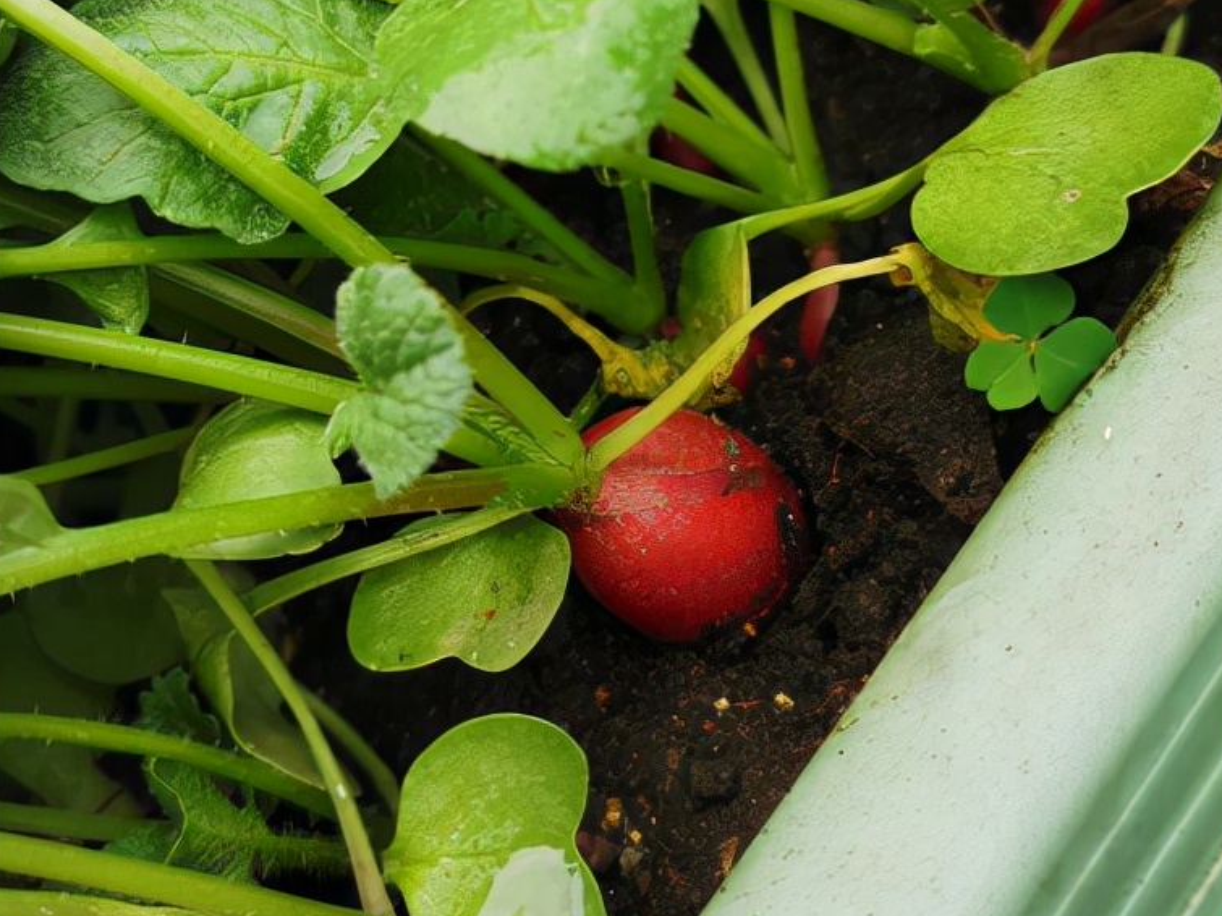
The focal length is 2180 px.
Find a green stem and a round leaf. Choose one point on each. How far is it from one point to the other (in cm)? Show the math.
Green stem: at (309, 735), depth: about 24.1 cm
Round leaf: at (1064, 162), depth: about 21.6 cm
Difference across the image: about 10.0 cm
Depth difference = 24.1 - 21.6 = 2.5 cm
Straight-line distance = sqrt(difference across the image^2 + depth difference^2) = sqrt(10.0^2 + 2.5^2) = 10.3 cm
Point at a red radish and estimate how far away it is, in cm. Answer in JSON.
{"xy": [688, 531], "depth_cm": 23.8}
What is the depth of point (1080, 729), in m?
0.196
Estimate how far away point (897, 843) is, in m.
0.197
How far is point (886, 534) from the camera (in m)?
0.243
